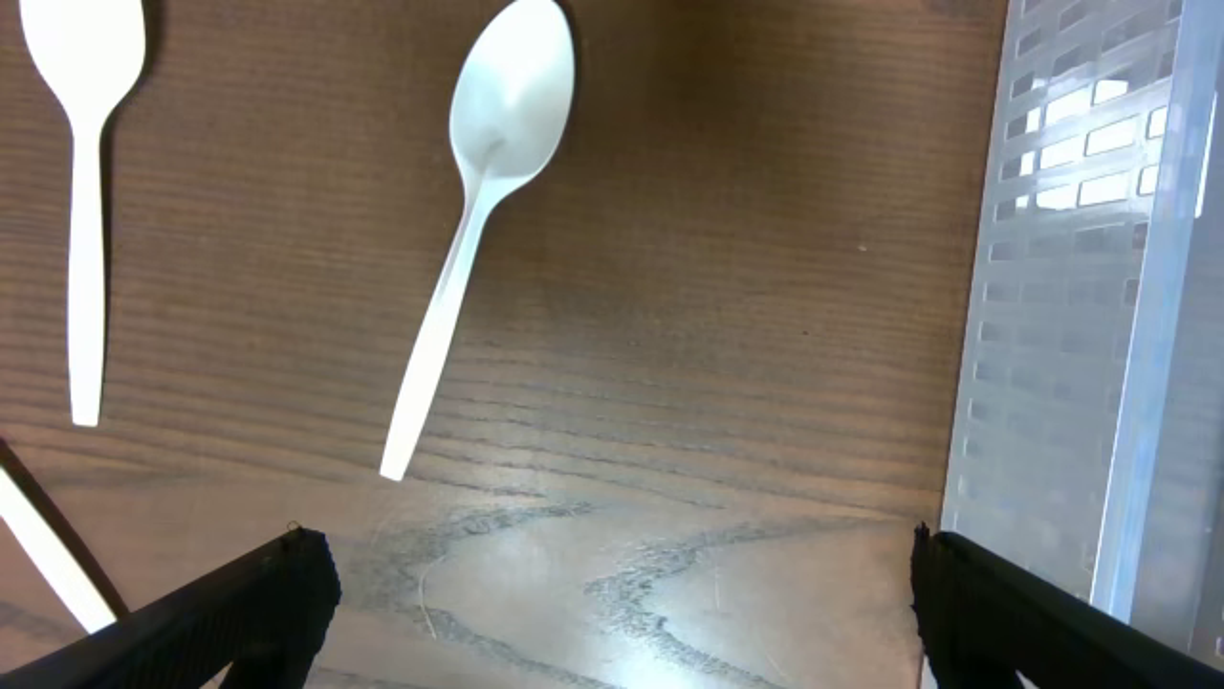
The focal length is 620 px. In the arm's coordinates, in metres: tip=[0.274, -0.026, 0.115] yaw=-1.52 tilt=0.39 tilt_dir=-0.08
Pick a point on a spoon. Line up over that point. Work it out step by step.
Spoon: at (517, 77)
Spot straight below the gripper: (595, 416)
Error right in the image ~ -0.027 m
Error up in the image ~ 0.115 m
Image right, in the arm's axes = (cos(yaw), sin(yaw)) = (cos(-1.52), sin(-1.52)) = (0.051, -0.999)
Image up, in the arm's axes = (-sin(yaw), cos(yaw)) = (0.999, 0.051)
Move = error right * image right + error up * image up = -0.027 * (0.051, -0.999) + 0.115 * (0.999, 0.051) = (0.114, 0.033) m
Target = tip + move = (0.274, -0.026) + (0.114, 0.033) = (0.388, 0.007) m
Distance to move = sqrt(0.114**2 + 0.033**2) = 0.119 m
Lined up to begin with (within 0.02 m)? 0.119 >= 0.02, so no
